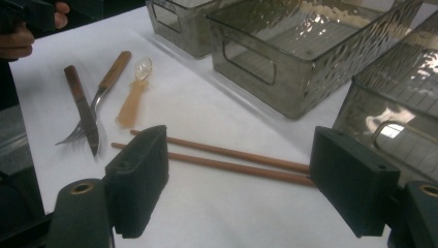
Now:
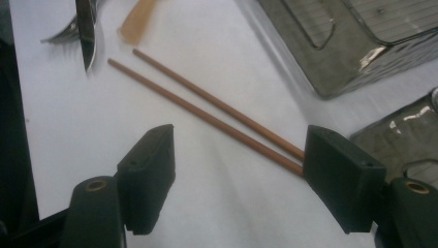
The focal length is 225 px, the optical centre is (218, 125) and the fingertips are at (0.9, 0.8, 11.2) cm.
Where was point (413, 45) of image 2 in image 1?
[333, 59]
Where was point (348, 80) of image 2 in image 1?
[303, 96]
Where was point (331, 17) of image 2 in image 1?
[270, 60]
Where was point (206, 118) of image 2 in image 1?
[203, 163]
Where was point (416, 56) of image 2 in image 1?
[344, 68]
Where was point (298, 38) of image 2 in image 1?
[257, 85]
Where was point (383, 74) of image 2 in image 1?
[330, 87]
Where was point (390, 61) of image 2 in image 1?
[326, 74]
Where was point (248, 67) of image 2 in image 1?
[226, 116]
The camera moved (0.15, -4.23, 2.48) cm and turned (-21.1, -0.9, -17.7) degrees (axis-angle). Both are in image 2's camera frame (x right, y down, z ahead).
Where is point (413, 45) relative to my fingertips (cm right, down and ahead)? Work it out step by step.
Match in image 1: (333, 59)
Lens distortion: small
With the camera's turn undone = (333, 59) rotated by (21.1, 0.9, 17.7) degrees = (389, 4)
Disparity in y = 4 - 45 = -41 px
Pixels from centre = 4 - 125 = -121 px
Depth = (focal length × move down - pixels from centre × move ahead) / disparity = (225 × (-4.23) - (-121) × 2.48) / (-41) = (-951.75 - (-300.08)) / (-41) = -651.67 / (-41) = 15.9 cm
Right of the camera ≈ 14.0 cm
Down from the camera ≈ -5.6 cm
From the fingertips = (right, down, depth) - fingertips = (14.0, -5.6, 15.9) - (0.9, 0.8, 11.2) = (13.1, -6.4, 4.7) cm
Between the fingers? no
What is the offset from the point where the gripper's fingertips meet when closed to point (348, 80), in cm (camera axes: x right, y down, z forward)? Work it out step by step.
Match in image 1: (303, 96)
Lens distortion: small
With the camera's turn undone = (303, 96) rotated by (21.1, 0.9, 17.7) degrees = (335, 37)
Disparity in y = 37 - 80 = -43 px
Pixels from centre = 37 - 125 = -88 px
Depth = (focal length × move down - pixels from centre × move ahead) / disparity = (225 × (-4.23) - (-88) × 2.48) / (-43) = (-951.75 - (-218.24)) / (-43) = -733.51 / (-43) = 17.1 cm
Right of the camera = (x - centre x) × depth / focal length = (348 - 218) × 17.1 / 225 = 9.9 cm
Down from the camera = (y - centre y) × depth / focal length = (80 - 125) × 17.1 / 225 = -3.4 cm
From the fingertips = (right, down, depth) - fingertips = (9.9, -3.4, 17.1) - (0.9, 0.8, 11.2) = (9.0, -4.2, 5.9) cm
Between the fingers? no
